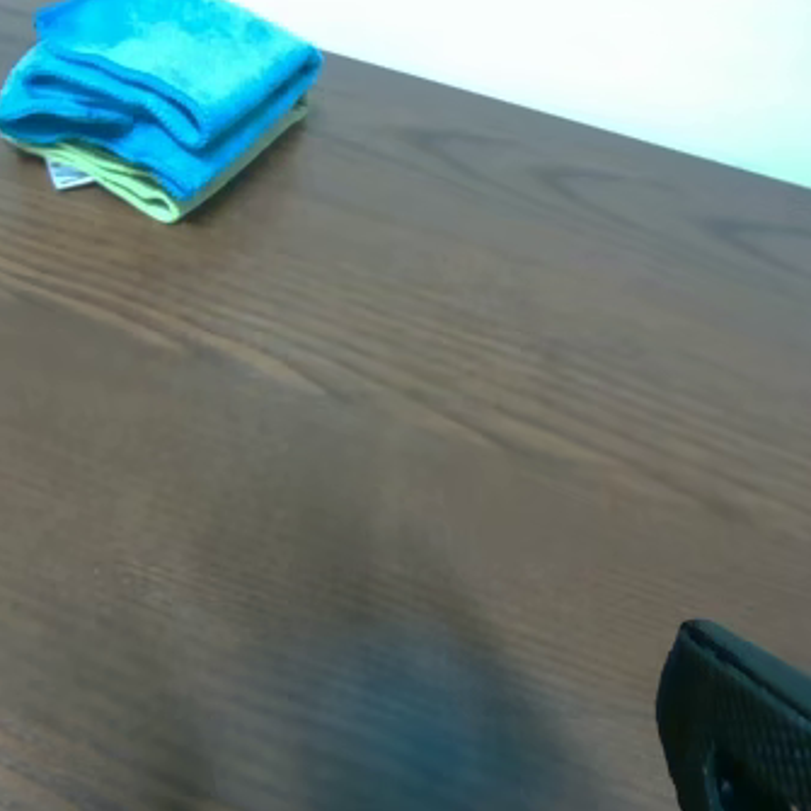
Operator: Tell me the horizontal and vertical moves to align the end effector with the cloth located at x=156, y=81. In inches, please.
Robot: left by 2.4 inches, up by 1.5 inches
Operator: What distance separates the cloth located at x=156, y=81 from the camera? In inches, please.
Robot: ~13.7 inches
